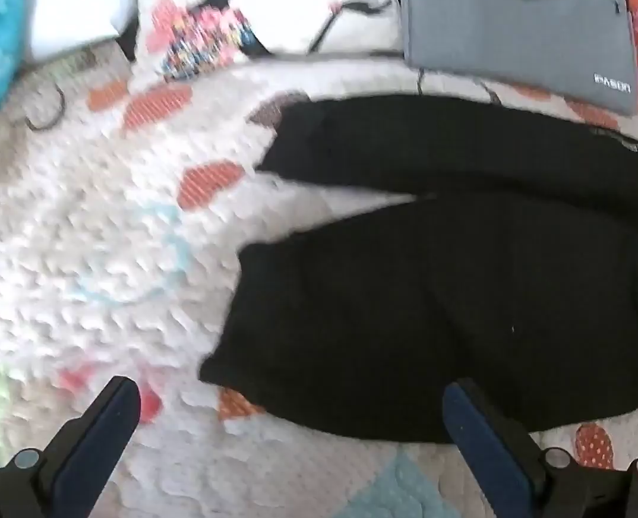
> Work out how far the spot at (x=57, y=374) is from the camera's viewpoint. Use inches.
6.7
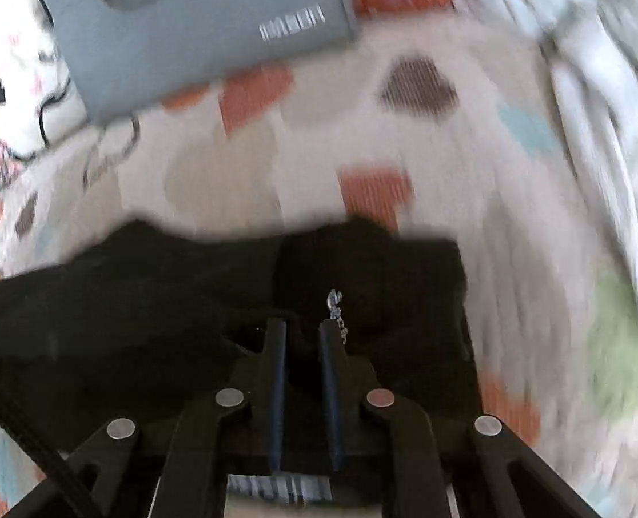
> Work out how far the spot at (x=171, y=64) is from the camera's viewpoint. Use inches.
13.3
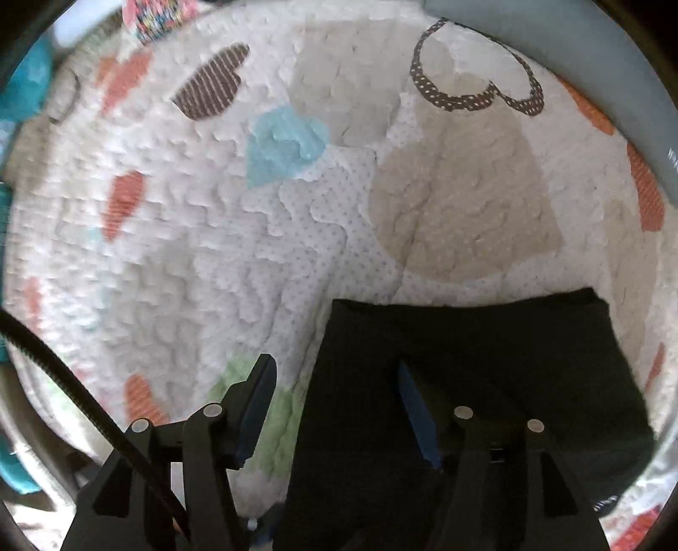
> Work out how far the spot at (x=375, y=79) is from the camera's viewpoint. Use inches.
4.6
